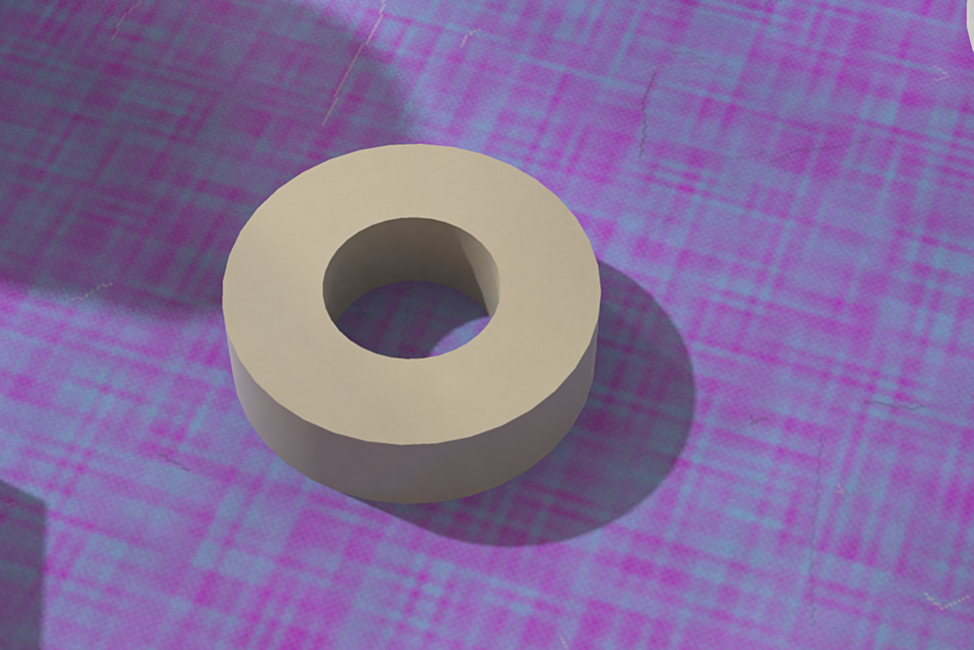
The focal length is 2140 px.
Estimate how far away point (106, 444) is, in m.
0.384
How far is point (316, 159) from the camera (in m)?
0.425
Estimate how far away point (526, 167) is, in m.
0.424
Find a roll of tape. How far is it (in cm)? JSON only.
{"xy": [416, 404], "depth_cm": 36.7}
